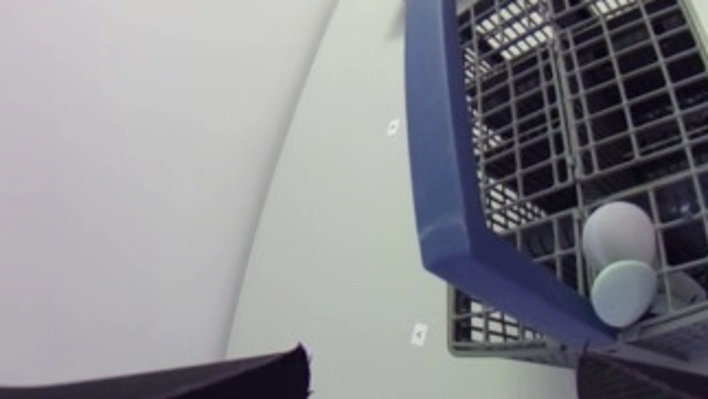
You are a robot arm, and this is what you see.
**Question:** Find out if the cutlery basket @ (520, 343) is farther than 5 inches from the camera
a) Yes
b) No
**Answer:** a)

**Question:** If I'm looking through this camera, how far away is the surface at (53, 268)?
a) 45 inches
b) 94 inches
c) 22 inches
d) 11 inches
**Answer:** c)

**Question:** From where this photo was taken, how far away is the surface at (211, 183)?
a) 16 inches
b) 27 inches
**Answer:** b)

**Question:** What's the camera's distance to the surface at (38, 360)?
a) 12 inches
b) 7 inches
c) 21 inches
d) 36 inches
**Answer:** c)

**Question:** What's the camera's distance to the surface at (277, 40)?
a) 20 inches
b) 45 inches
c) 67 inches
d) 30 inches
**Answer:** d)

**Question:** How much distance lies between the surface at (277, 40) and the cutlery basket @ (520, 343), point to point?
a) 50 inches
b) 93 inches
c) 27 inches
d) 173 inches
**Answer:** c)

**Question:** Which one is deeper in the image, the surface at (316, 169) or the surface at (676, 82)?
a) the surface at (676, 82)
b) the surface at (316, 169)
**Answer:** b)

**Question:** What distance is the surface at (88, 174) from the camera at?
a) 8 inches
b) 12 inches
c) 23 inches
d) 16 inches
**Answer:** c)

